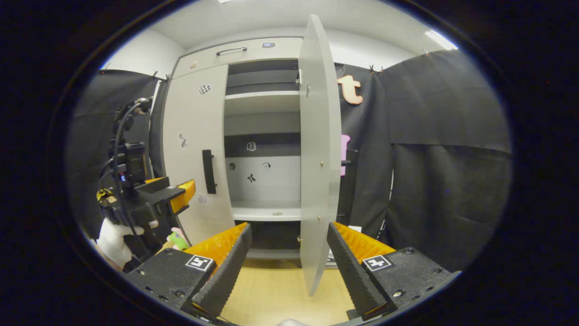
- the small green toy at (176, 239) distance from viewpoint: 540 mm.
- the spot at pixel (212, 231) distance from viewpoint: 466 mm.
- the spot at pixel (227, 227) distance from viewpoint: 463 mm.
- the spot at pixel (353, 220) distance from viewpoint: 1058 mm.
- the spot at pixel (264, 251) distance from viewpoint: 624 mm.
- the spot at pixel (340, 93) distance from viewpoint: 940 mm.
